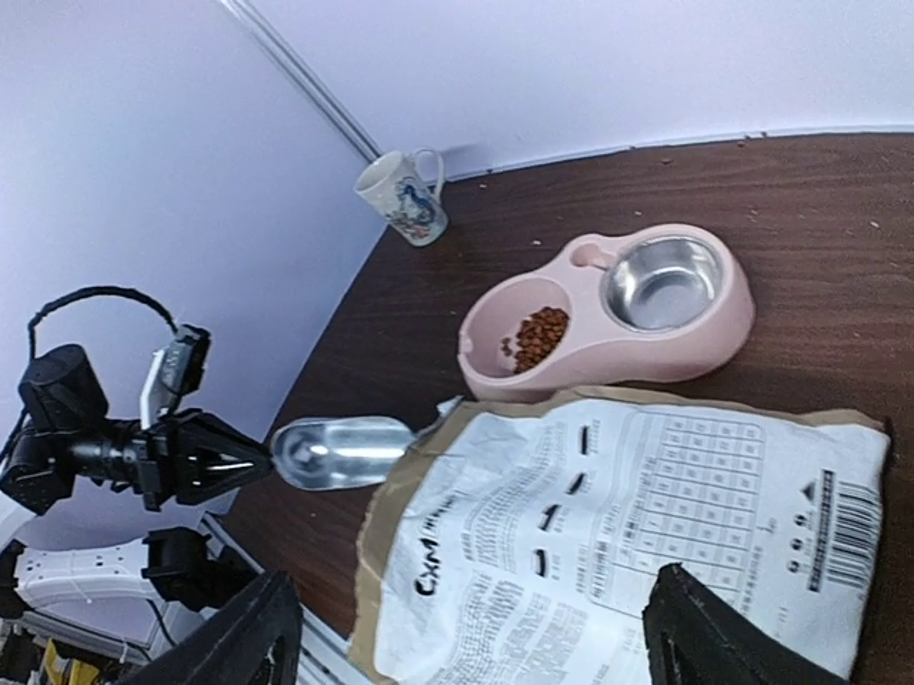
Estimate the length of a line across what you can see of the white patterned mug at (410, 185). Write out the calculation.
True span ~ 14.7 cm
Opposite edges: (381, 157), (447, 220)
Apparent span = sqrt((447 - 381)**2 + (220 - 157)**2) = 91 px
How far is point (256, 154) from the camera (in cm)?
73.6
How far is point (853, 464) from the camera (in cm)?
18.3
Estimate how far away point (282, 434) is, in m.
0.363
